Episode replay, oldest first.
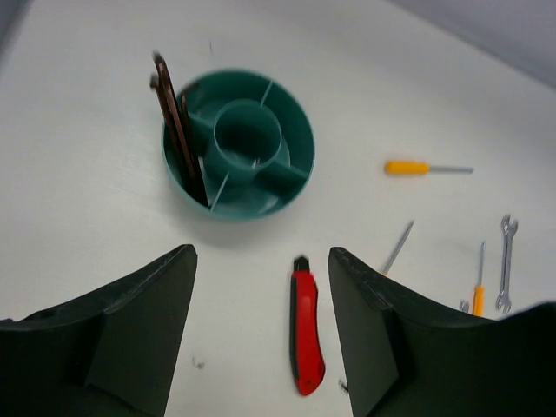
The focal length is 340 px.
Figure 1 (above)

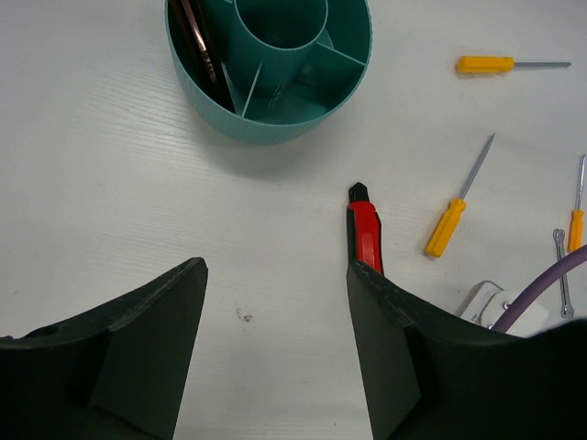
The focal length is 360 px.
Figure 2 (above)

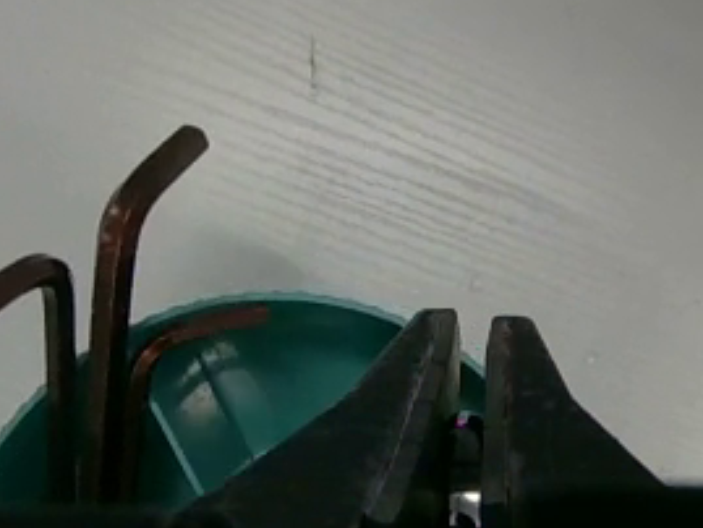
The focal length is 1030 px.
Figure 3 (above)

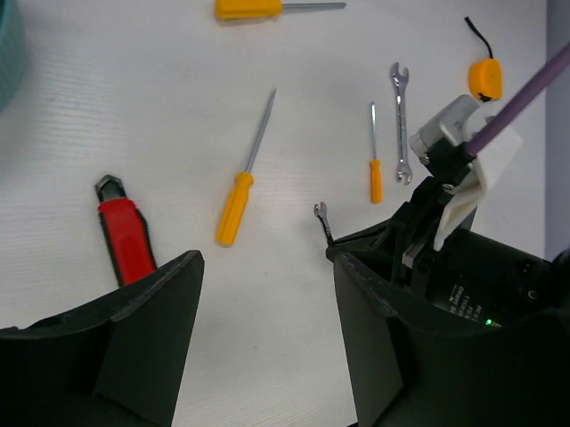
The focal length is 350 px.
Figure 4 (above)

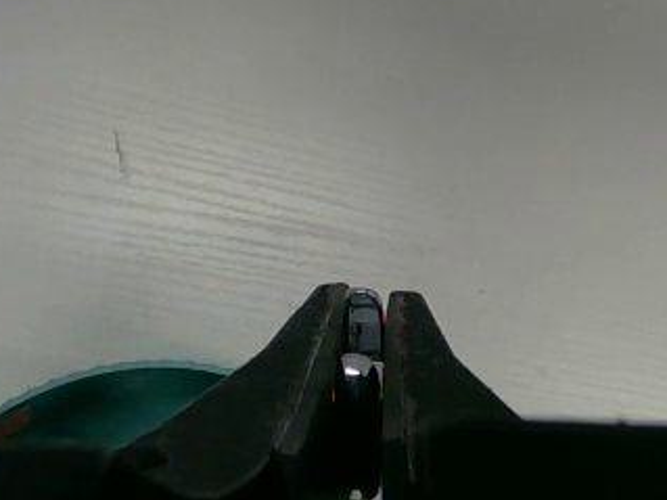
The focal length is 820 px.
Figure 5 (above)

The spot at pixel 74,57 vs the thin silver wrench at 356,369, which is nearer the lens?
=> Going with the thin silver wrench at 356,369.
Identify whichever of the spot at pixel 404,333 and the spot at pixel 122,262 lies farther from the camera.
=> The spot at pixel 122,262 is further away.
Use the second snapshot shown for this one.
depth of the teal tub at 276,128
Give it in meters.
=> 0.254 meters, roughly.
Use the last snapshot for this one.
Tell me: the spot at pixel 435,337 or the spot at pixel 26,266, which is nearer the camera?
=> The spot at pixel 435,337 is closer.
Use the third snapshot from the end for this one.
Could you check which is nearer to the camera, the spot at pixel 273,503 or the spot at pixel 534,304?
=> Pretty sure it's the spot at pixel 273,503.
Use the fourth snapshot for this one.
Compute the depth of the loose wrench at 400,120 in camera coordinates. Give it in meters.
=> About 0.431 meters.
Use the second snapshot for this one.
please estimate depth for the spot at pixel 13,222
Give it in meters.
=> I'd say 0.295 meters.
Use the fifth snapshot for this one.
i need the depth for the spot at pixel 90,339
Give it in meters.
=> I'd estimate 0.306 meters.
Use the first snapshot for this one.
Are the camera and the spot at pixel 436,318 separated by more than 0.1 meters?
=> no
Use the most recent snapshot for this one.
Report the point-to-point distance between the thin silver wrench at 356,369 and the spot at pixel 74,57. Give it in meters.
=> That's roughly 0.245 meters.
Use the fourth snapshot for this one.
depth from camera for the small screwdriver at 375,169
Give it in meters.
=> 0.405 meters, roughly.
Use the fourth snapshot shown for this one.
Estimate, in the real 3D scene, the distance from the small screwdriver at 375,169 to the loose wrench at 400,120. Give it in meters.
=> ~0.080 meters
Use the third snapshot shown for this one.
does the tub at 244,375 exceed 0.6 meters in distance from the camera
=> no
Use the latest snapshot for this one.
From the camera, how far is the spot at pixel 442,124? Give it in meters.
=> Approximately 0.322 meters.
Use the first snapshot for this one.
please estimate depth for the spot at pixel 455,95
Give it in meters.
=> The spot at pixel 455,95 sits about 0.528 meters away.
